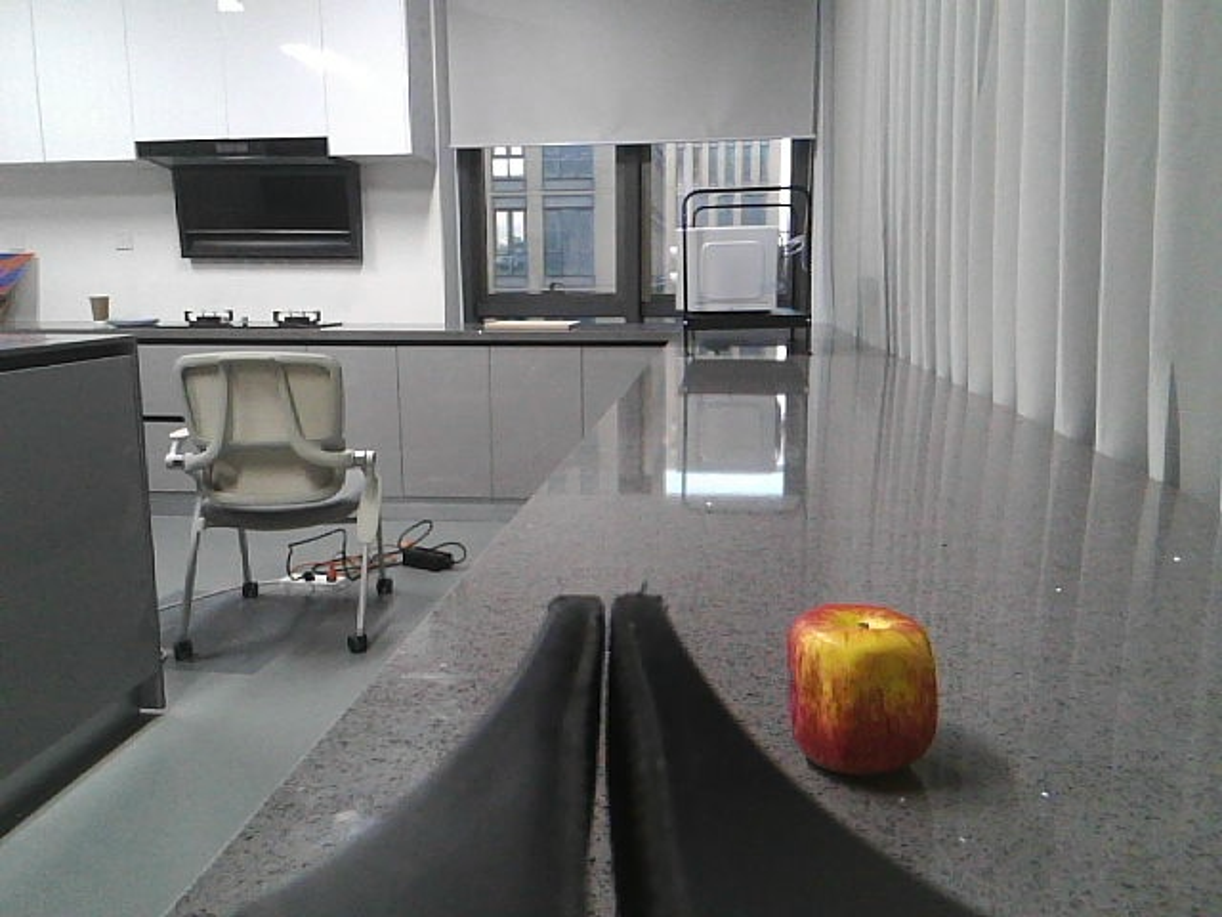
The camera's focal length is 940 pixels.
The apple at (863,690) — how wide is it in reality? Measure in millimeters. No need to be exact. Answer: 62 mm, roughly.
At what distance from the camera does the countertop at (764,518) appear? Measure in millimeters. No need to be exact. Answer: Looks like 866 mm.
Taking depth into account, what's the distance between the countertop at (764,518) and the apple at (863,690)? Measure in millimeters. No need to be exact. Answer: Looks like 474 mm.
